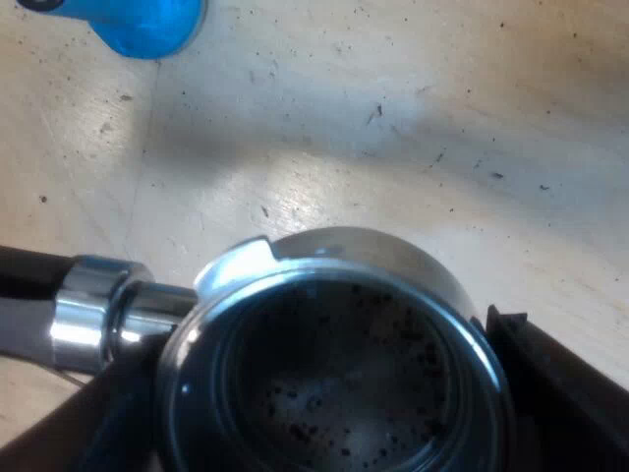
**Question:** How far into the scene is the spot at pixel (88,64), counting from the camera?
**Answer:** about 26.1 centimetres

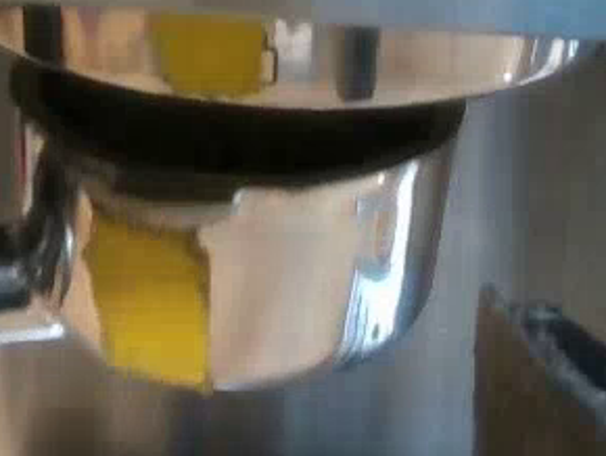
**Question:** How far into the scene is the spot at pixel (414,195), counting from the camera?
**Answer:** about 16.9 centimetres

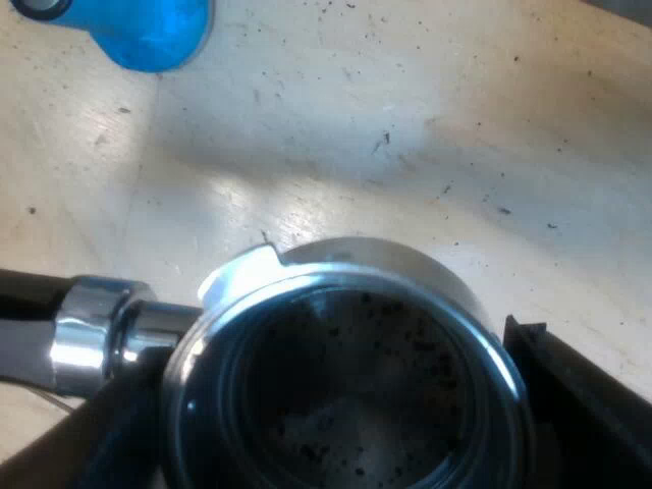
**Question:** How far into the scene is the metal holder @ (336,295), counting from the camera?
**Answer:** about 11.5 centimetres

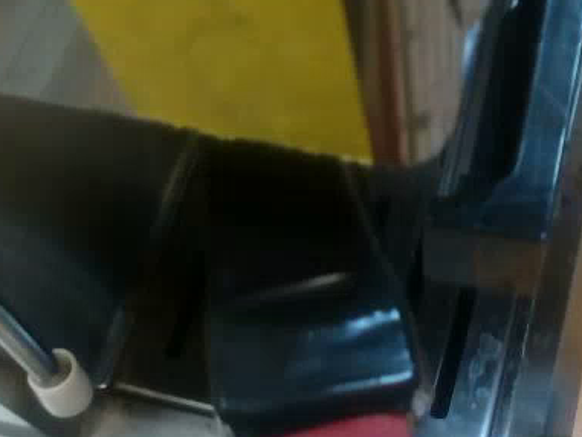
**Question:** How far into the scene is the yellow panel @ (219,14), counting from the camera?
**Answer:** about 7.7 centimetres

